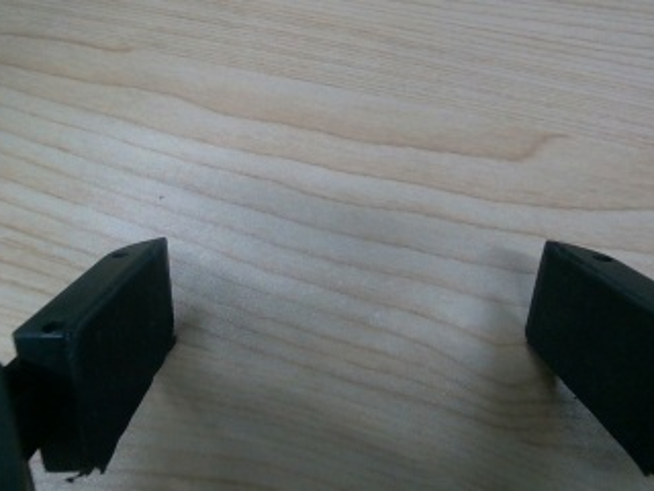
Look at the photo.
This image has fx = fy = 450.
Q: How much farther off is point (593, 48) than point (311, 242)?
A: Point (593, 48) sits 3.7cm further back.
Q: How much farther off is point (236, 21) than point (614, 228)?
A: Point (236, 21) sits 3.4cm further back.
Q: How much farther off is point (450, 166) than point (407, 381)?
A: Point (450, 166) sits 2.7cm further back.
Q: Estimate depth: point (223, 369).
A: I'd say 9.6cm.
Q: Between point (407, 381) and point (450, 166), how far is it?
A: About 6.0cm apart.
